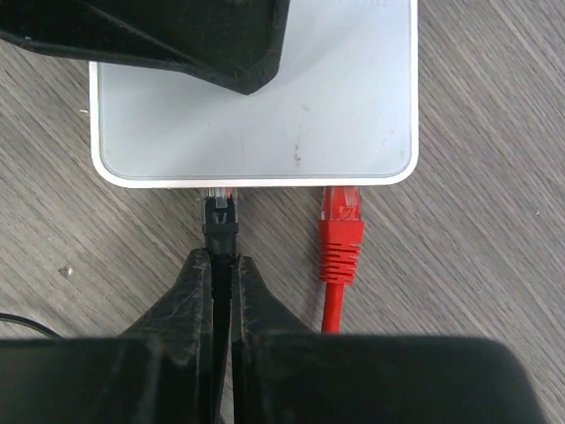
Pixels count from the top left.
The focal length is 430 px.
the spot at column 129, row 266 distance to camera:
14 cm
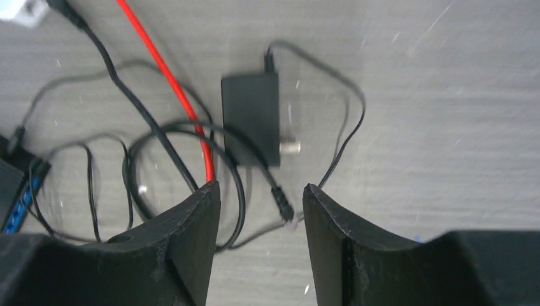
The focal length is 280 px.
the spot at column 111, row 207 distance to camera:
26 cm
